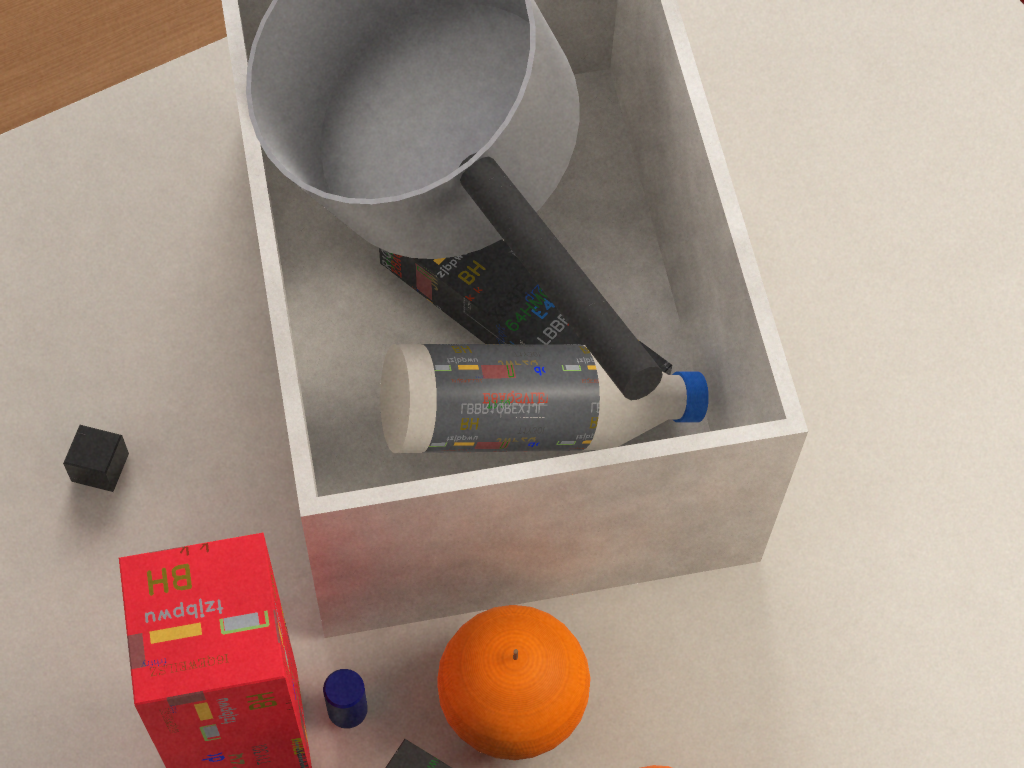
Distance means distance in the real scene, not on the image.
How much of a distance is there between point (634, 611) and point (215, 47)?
0.495 m

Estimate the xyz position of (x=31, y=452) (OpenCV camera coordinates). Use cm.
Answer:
(-29.1, 4.1, 109.3)

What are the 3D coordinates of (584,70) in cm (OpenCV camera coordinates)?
(4.9, -21.4, 123.3)

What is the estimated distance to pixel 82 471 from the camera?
1064 mm

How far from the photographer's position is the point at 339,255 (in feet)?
3.809

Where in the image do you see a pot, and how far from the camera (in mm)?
(416, 124), 1076 mm

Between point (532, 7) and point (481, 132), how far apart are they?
111 millimetres

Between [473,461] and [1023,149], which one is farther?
[1023,149]

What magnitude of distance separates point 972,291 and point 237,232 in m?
0.476

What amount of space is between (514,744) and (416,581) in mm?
104

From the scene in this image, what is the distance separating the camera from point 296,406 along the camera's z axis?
3.018 ft

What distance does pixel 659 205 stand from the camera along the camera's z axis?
1148 millimetres

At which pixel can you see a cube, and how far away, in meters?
[96,458], 1.062 meters

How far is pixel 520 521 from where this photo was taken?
94.8 cm

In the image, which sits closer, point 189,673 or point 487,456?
point 189,673

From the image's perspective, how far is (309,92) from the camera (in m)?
1.077

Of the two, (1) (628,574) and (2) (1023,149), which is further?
(2) (1023,149)

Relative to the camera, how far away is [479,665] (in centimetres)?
95.7

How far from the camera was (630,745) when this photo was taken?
39.92 inches
